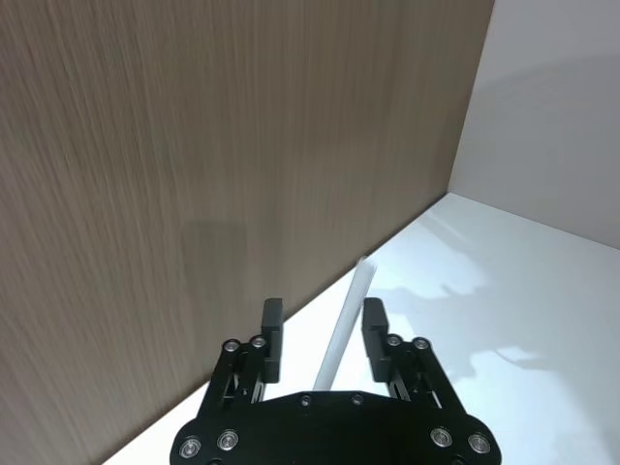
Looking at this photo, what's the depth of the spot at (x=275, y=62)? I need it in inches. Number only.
11.1
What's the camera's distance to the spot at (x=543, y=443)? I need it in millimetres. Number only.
331
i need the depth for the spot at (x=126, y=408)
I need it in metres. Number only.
0.306
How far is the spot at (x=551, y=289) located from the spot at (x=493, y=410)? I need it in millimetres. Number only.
238
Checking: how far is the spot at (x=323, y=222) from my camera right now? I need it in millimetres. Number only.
429
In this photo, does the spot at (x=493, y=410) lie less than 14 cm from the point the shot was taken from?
No.
